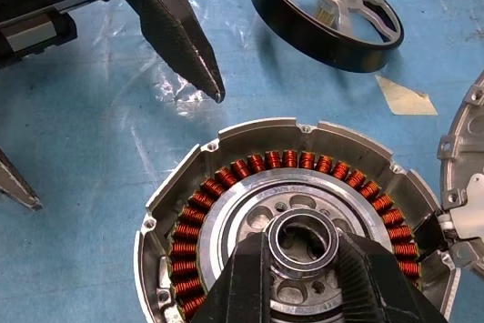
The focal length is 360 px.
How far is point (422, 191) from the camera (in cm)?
11.7
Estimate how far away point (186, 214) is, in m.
0.112
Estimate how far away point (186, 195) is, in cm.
11.7
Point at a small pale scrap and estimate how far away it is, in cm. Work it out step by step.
Pixel: (406, 101)
Edges: (383, 93), (436, 114)
Span in the image = sqrt((436 - 383)**2 + (114 - 93)**2) = 57 px
True span ~ 2.9 cm
Depth = focal length * true span / span in the image = 360 * 2.9 / 57 = 18.3 cm
